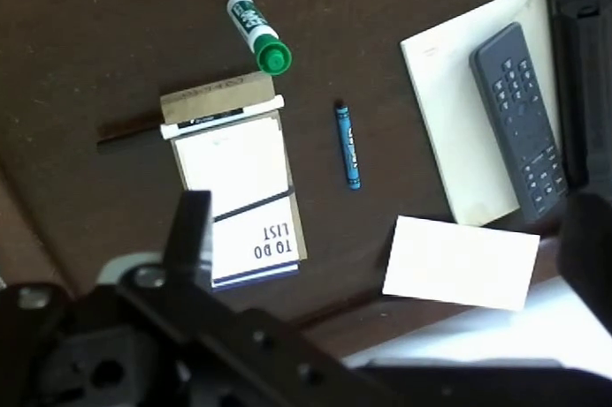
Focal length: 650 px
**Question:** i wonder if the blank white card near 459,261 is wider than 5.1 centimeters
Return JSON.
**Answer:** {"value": true}

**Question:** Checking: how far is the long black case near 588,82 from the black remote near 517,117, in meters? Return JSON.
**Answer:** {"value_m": 0.056}

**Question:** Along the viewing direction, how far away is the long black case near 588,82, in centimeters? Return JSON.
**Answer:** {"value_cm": 48.0}

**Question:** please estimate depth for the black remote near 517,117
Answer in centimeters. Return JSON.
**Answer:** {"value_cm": 48.9}

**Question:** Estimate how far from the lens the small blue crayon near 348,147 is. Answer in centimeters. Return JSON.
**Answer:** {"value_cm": 50.6}

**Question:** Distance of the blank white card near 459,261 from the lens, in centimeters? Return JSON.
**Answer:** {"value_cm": 56.6}

